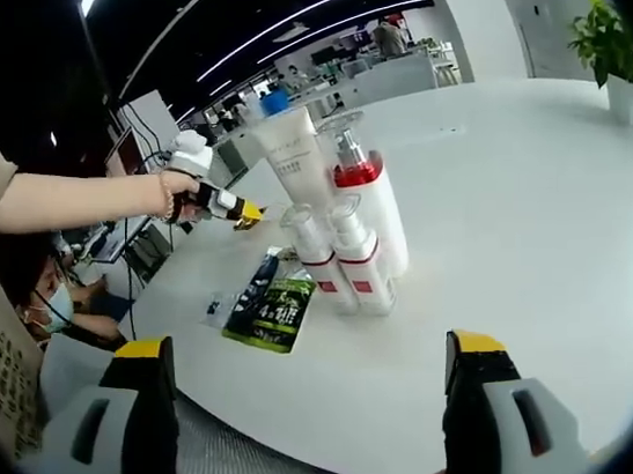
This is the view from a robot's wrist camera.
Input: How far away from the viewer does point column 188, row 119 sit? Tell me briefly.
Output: Measured from the camera, point column 188, row 119 is 417.7 cm away.
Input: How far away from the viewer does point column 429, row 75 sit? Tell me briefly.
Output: Measured from the camera, point column 429, row 75 is 83.5 cm away.
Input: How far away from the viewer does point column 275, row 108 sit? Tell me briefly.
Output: Measured from the camera, point column 275, row 108 is 256.0 cm away.
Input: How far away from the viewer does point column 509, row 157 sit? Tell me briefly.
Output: Measured from the camera, point column 509, row 157 is 29.2 cm away.
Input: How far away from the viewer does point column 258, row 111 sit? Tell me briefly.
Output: Measured from the camera, point column 258, row 111 is 263.8 cm away.
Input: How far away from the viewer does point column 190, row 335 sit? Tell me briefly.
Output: Measured from the camera, point column 190, row 335 is 30.4 cm away.
